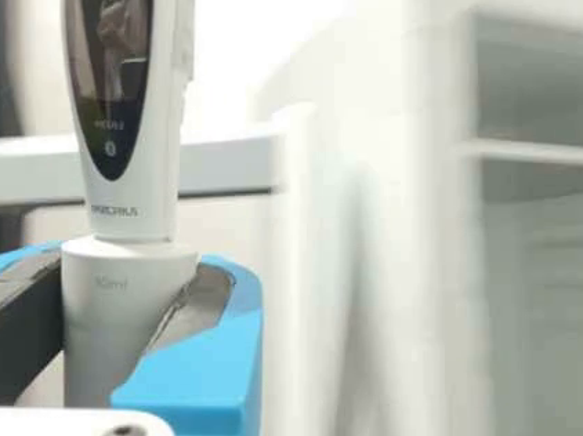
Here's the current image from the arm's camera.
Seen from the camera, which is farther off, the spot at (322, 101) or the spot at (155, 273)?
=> The spot at (322, 101).
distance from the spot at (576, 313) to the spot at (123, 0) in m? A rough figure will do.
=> 0.60 meters.
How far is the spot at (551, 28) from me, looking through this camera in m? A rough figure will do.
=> 0.41 meters.
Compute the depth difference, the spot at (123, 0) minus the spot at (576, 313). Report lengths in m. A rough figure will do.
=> -0.49 meters.
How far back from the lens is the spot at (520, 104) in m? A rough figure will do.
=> 0.58 meters.
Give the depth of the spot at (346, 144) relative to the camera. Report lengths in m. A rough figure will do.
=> 0.46 meters.
